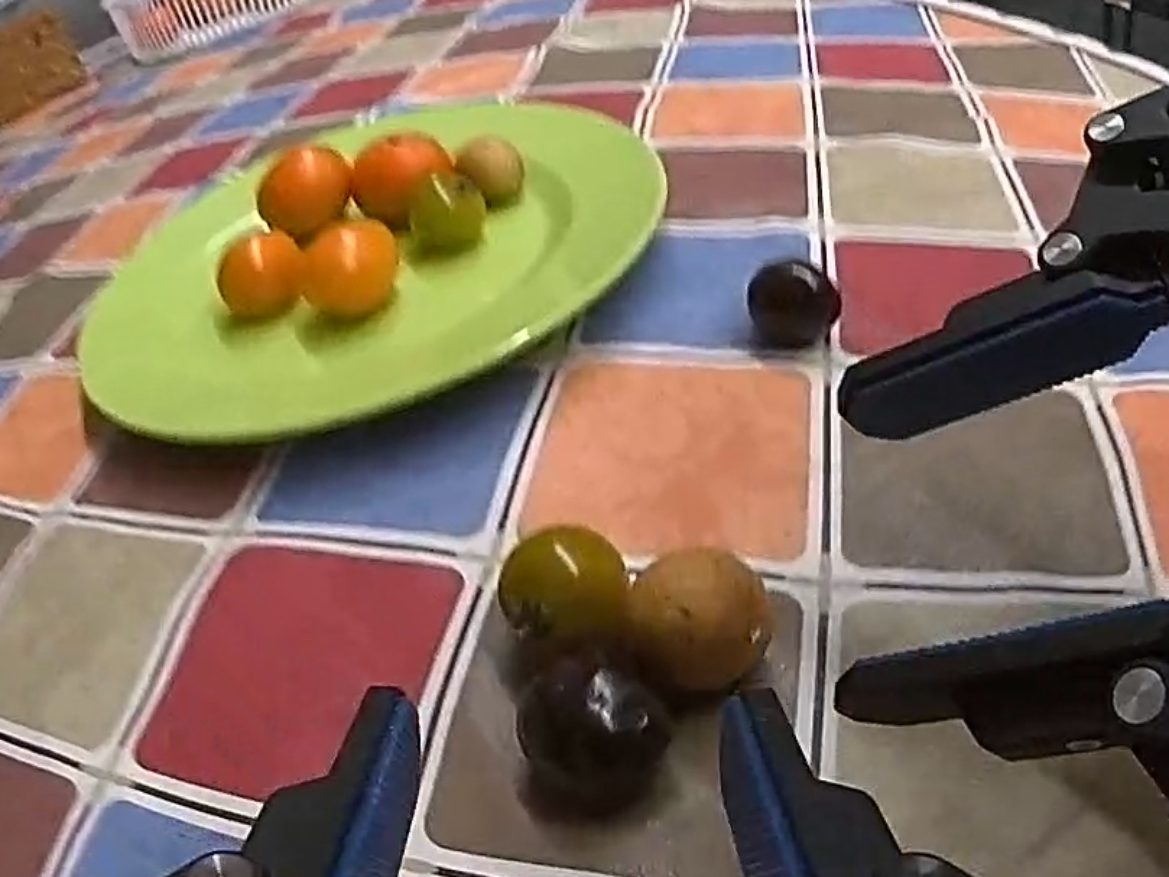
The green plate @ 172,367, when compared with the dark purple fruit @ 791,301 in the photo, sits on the left.
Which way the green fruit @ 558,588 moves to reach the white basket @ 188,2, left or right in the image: left.
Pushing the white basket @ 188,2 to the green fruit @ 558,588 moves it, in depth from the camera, closer
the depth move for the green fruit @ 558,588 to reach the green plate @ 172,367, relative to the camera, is farther
